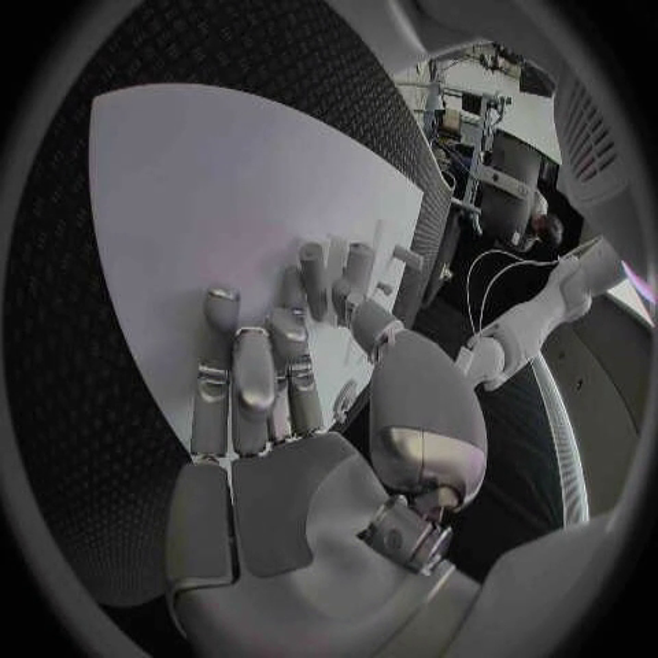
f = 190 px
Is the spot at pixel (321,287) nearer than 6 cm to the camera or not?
no
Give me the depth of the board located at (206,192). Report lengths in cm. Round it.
The camera is 7 cm from the board located at (206,192).
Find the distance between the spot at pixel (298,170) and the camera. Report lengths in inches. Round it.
Looks like 4 in.
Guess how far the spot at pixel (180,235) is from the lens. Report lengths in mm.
Maybe 68 mm.
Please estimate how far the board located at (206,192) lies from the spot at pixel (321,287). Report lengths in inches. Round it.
Close to 4 in.
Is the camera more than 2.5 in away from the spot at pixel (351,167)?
yes
